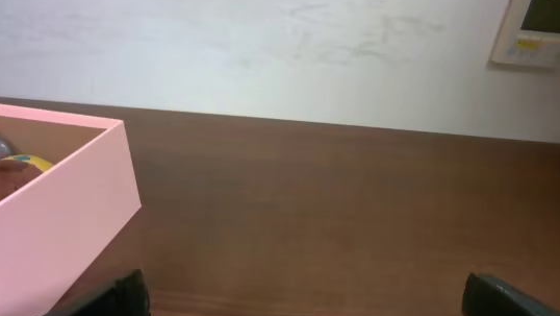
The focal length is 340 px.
The lateral move that lines the hand up with the brown plush toy is 224 millimeters left.
The forward distance from the fingertips along the gripper's axis to the brown plush toy is 147 millimeters.
